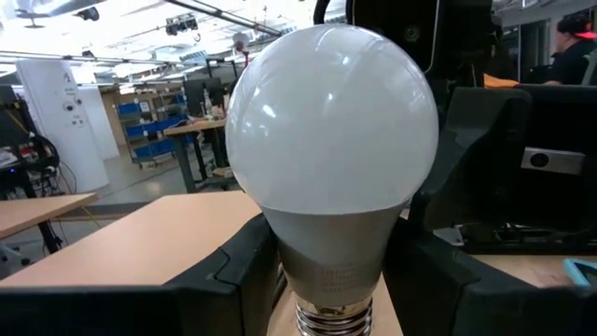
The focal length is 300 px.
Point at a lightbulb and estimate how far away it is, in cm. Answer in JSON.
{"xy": [332, 121], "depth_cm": 6.8}
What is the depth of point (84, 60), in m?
4.478
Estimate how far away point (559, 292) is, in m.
0.039
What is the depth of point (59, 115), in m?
3.872
